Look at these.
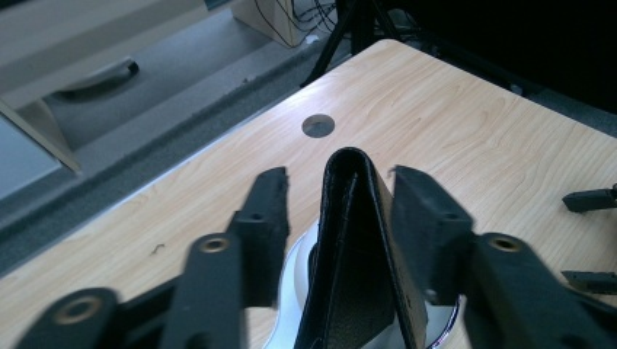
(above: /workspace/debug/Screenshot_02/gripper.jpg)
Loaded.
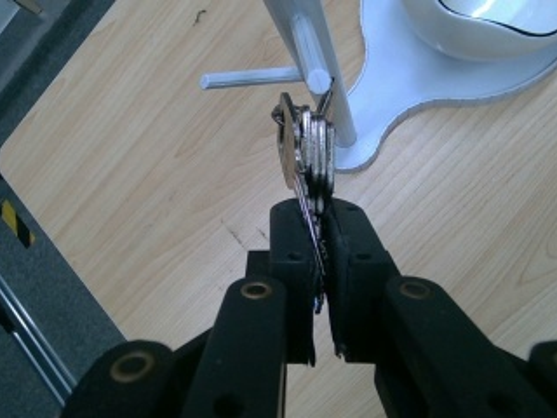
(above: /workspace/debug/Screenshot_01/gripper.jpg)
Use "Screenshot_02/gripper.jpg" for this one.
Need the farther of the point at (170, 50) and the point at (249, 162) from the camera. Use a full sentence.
Checking the point at (170, 50) against the point at (249, 162), the farther from the camera turns out to be the point at (170, 50).

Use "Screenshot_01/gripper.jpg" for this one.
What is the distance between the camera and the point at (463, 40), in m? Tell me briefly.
The point at (463, 40) sits 0.24 m from the camera.

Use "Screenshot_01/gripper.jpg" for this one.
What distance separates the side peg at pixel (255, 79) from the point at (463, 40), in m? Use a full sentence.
The distance from the side peg at pixel (255, 79) to the point at (463, 40) is 0.15 m.

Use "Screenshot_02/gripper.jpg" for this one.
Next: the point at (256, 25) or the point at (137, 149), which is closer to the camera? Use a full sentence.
The nearer to the camera, of the point at (256, 25) and the point at (137, 149), is the point at (137, 149).

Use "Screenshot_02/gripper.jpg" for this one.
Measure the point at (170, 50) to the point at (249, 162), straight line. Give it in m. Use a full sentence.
The distance of the point at (170, 50) from the point at (249, 162) is about 1.59 m.

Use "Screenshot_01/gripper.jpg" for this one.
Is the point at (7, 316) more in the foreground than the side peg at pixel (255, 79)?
No.

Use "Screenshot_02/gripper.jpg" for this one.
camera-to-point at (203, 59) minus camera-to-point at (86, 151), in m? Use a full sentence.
The extra depth of the point at (203, 59) over the point at (86, 151) is 0.31 m.

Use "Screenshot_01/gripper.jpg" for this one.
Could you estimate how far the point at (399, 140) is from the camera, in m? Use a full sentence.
The point at (399, 140) has a depth from the camera of 0.31 m.

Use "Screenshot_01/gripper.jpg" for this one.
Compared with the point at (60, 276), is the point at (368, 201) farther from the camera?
No.

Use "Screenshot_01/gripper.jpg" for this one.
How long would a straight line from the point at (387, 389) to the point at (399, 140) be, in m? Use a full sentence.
The actual distance between the point at (387, 389) and the point at (399, 140) is close to 0.27 m.

